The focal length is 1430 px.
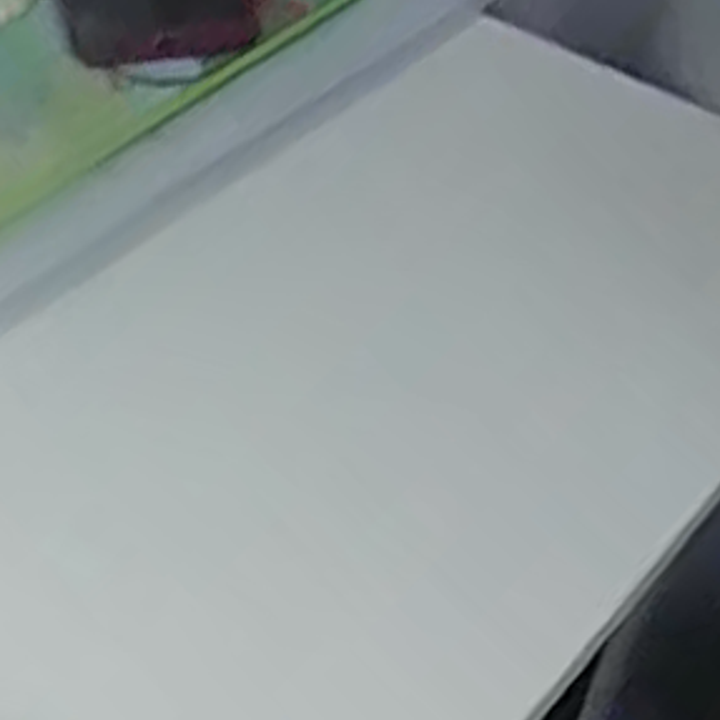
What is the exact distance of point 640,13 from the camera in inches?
25.50

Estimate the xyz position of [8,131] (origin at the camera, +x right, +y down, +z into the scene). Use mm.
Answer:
(-134, -87, 537)

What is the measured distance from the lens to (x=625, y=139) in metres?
0.667

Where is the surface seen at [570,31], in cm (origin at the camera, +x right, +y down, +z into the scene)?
(9.8, -15.4, 68.4)

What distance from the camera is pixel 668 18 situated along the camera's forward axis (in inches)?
25.12

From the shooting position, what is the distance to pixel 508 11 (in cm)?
69.9

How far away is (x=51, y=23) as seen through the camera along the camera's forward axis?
0.590 m

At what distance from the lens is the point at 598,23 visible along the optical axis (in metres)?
0.669

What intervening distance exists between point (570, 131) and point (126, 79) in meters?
0.219

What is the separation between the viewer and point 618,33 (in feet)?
2.185

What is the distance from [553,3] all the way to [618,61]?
1.61 inches

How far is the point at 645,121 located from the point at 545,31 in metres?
0.075

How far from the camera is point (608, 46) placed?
0.675m

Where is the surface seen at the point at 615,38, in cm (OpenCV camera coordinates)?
(11.7, -14.7, 66.9)

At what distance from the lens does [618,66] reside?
2.231 feet
